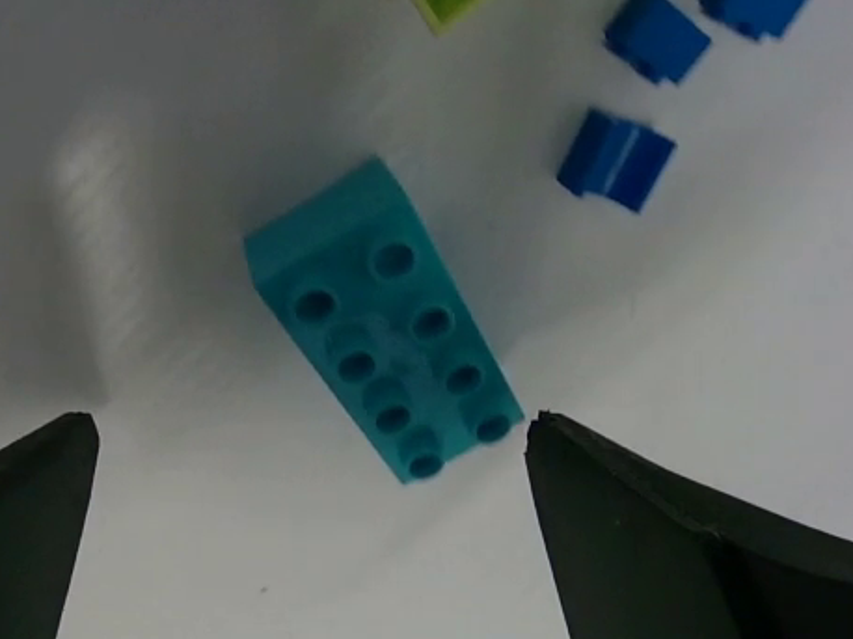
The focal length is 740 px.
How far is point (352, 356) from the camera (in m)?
0.141
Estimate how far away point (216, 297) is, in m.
0.152
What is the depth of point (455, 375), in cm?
14.8
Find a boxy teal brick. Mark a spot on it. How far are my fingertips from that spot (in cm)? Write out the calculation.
Where the fingertips would meet: at (307, 436), depth: about 14.9 cm
Boxy teal brick: at (347, 269), depth: about 12.9 cm
Forward = object depth - fingertip depth = 12.9 - 14.9 = -2.0 cm
Right of the fingertips: about 0.7 cm
Down from the fingertips: about -3.2 cm
Total distance = sqrt(forward^2 + right^2 + down^2) = sqrt((-2.0)^2 + 0.7^2 + (-3.2)^2) = 3.8 cm
